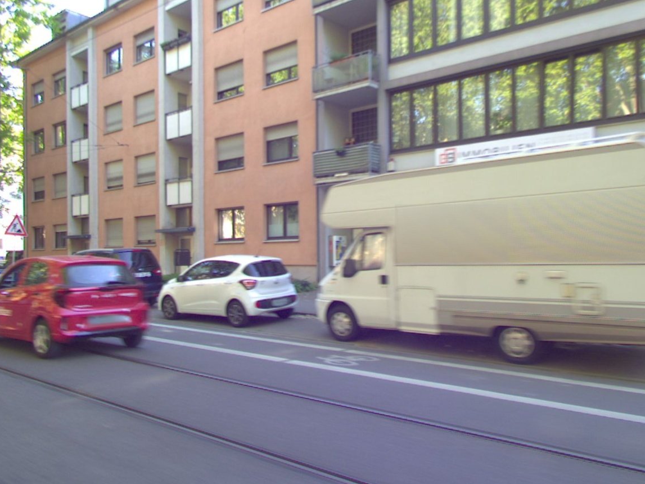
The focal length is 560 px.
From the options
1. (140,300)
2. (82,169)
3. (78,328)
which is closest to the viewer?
(78,328)

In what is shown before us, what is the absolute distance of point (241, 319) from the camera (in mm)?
11960

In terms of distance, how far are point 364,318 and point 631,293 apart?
163 inches

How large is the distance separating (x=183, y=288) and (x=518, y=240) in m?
7.97

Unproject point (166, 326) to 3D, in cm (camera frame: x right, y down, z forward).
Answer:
(-234, 123, 829)

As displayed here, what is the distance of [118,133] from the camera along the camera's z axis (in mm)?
28225

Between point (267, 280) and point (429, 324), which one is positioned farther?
point (267, 280)

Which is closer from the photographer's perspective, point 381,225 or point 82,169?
point 381,225

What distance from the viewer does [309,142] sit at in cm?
1984

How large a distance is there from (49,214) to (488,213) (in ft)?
101

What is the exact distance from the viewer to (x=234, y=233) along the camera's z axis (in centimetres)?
2267

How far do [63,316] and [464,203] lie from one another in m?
5.83

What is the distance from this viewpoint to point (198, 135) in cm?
2350

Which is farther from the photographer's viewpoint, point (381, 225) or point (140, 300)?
point (381, 225)

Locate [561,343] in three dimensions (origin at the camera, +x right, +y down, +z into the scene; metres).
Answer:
(3.19, 1.32, 7.62)

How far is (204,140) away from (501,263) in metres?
17.9

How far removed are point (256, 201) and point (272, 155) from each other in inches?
71.8

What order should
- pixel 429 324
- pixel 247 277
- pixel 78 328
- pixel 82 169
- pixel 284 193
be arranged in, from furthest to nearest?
pixel 82 169 > pixel 284 193 > pixel 247 277 > pixel 429 324 > pixel 78 328

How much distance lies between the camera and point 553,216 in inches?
295

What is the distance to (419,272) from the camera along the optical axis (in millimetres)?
8798

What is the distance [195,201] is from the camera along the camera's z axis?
23.5 metres

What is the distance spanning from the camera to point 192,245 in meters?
24.5

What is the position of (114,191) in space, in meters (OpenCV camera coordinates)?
(-10.62, -2.51, 28.34)
